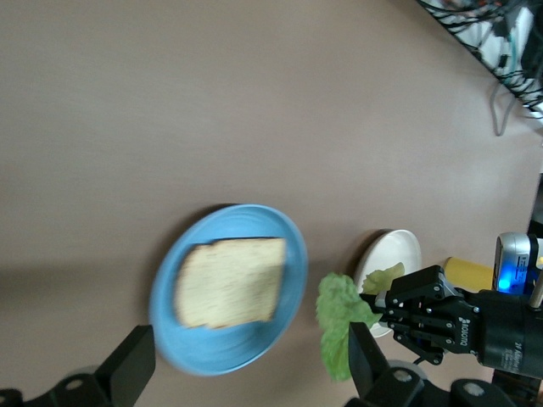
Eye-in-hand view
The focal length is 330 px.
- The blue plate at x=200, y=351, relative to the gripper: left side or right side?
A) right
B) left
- B)
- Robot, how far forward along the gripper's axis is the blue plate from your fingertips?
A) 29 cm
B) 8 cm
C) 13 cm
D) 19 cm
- D)
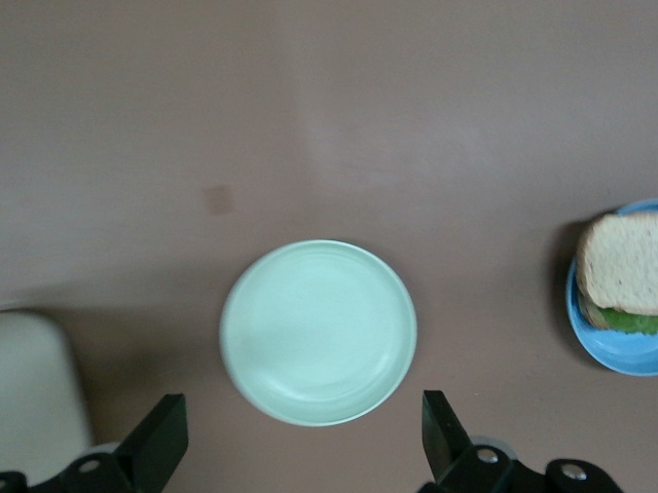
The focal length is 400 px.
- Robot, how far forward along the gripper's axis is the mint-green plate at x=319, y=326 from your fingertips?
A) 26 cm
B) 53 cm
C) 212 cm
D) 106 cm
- A)
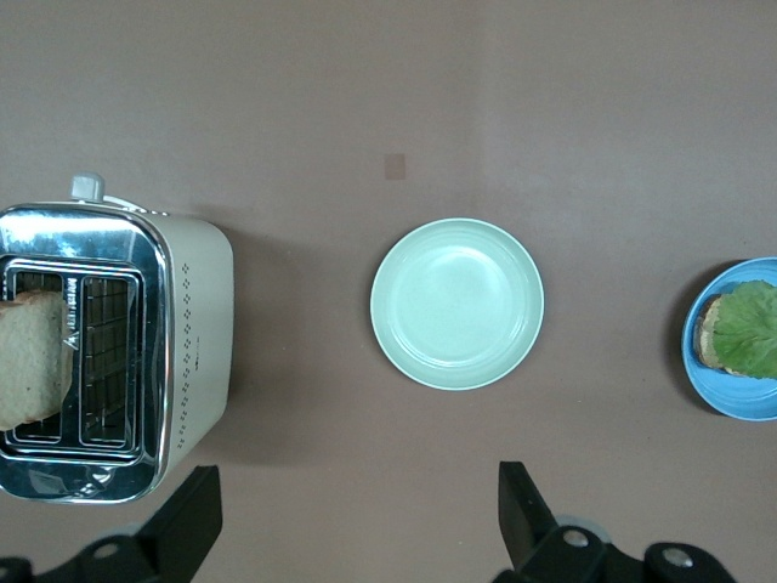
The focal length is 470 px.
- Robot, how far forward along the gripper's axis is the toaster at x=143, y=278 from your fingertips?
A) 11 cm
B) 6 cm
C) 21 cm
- C)
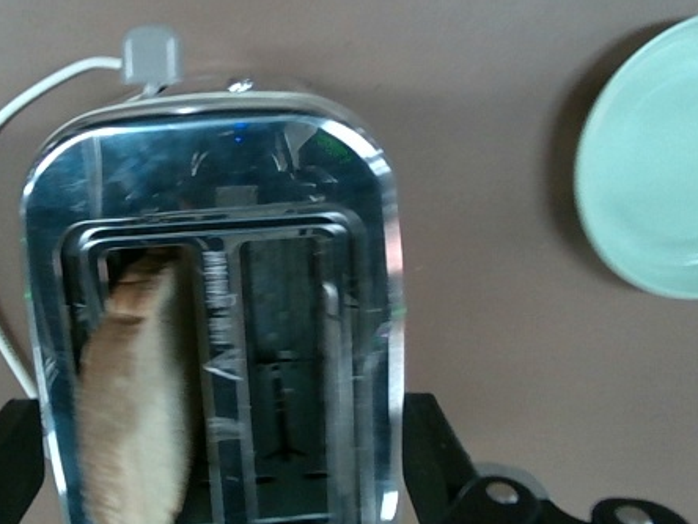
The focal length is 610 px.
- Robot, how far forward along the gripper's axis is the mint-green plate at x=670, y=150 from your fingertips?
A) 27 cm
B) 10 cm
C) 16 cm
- A)
